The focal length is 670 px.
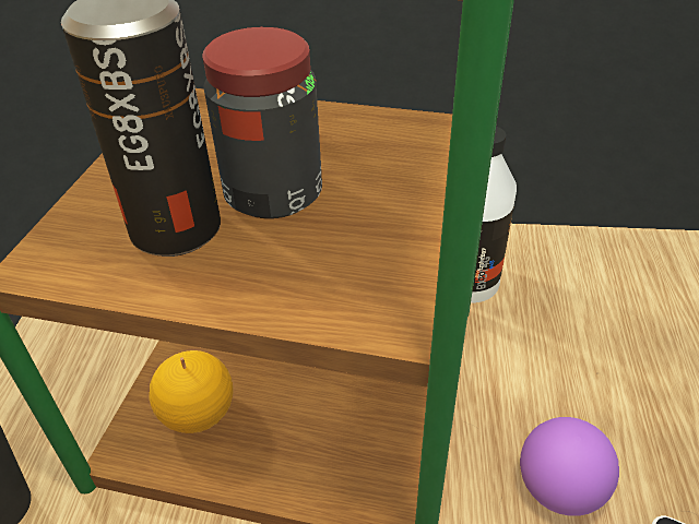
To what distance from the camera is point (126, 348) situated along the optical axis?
602 millimetres

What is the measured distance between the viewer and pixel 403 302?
348 mm

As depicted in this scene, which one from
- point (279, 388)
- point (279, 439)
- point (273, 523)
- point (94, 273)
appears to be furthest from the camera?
point (279, 388)

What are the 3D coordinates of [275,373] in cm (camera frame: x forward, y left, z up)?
(55.5, 6.1, -9.3)

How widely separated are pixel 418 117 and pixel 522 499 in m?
0.29

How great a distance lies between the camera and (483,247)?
0.59 m

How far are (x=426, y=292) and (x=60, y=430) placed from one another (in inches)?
10.63

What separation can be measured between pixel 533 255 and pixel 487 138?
0.48 meters

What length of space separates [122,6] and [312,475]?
335mm

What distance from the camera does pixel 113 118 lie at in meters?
0.32

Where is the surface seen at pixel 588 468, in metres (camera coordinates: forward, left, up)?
(0.436, -0.157, -0.136)

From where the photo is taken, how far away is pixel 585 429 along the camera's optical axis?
17.86 inches

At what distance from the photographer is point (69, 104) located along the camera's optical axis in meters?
2.46

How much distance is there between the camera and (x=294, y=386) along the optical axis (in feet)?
1.79

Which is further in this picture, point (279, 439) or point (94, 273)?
point (279, 439)

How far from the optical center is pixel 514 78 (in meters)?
2.54
